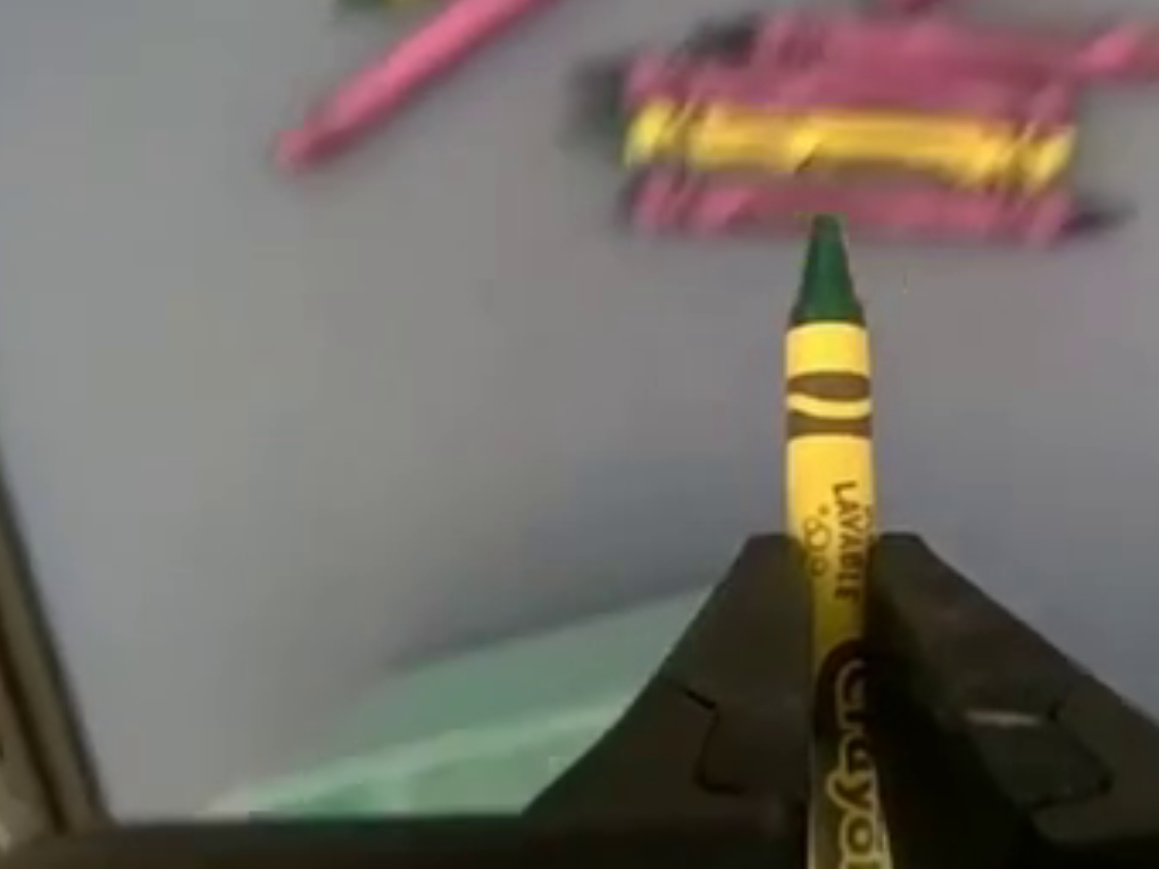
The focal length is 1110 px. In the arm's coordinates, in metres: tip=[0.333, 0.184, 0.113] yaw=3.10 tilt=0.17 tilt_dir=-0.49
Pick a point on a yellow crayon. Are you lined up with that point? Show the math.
Yellow crayon: at (826, 451)
Going straight down, the gripper lands at: (888, 346)
Error right in the image ≈ -0.003 m
Error up in the image ≈ 0.017 m (as if seen from straight overhead; perspective puts the point's pixel below the landing spot)
Image right, in the arm's axes = (cos(yaw), sin(yaw)) = (cos(3.10), sin(3.10)) = (-0.999, 0.042)
Image up, in the arm's axes = (-sin(yaw), cos(yaw)) = (-0.042, -0.999)
Move = error right × image right + error up × image up = -0.003 × (-0.999, 0.042) + 0.017 × (-0.042, -0.999) = (0.002, -0.017) m
Target = tip + move = (0.333, 0.184) + (0.002, -0.017) = (0.335, 0.167) m
Length of the move = √(0.002² + (-0.017)²) = 0.017 m
Lined up (within 0.02 m)? 0.017 < 0.02, so yes
